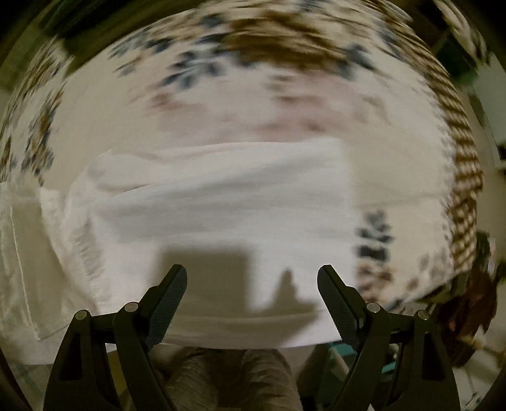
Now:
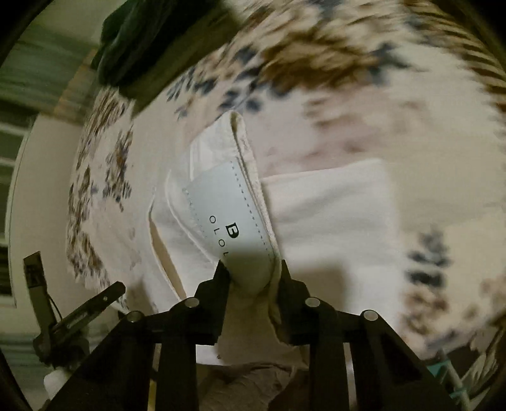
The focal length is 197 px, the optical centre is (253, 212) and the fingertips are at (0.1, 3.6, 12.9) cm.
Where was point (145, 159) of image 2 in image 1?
[73, 122]
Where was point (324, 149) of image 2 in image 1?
[285, 122]
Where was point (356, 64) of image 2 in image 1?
[326, 54]
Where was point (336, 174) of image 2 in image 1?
[295, 148]
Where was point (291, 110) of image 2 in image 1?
[255, 81]
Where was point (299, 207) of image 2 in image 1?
[252, 175]
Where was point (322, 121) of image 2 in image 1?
[287, 97]
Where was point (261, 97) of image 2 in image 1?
[223, 63]
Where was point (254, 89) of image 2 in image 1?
[216, 55]
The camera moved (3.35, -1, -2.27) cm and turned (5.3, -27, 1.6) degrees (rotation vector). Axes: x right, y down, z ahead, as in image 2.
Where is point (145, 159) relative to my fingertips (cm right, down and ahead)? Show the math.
In image 1: (73, 122)
Lens distortion: too large to triangulate
Estimated depth ~ 28.4 cm
Right of the camera ~ -18.0 cm
Down from the camera ~ -8.7 cm
Offset = (right, down, depth) - fingertips = (-18.0, -8.7, 28.4) - (0.1, 3.6, 12.9) = (-18.1, -12.3, 15.5) cm
Between the fingers? no
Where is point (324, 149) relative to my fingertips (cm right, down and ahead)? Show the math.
In image 1: (285, 122)
Lens distortion: small
With the camera's turn undone = (285, 122) rotated by (-5.3, 27, -1.6) degrees = (390, 125)
Parallax in x = 390 - 324 = 66 px
Pixels from centre = 390 - 253 = 137 px
Depth = (focal length * move right - pixels from centre * move ahead) / parallax = (197 * 3.35 - 137 * (-2.27)) / 66 = (659.95 - (-310.99)) / 66 = 970.94 / 66 = 14.7 cm
Right of the camera ~ 5.7 cm
Down from the camera ~ -5.1 cm
Offset = (right, down, depth) - fingertips = (5.7, -5.1, 14.7) - (0.1, 3.6, 12.9) = (5.6, -8.7, 1.8) cm
Between the fingers? no
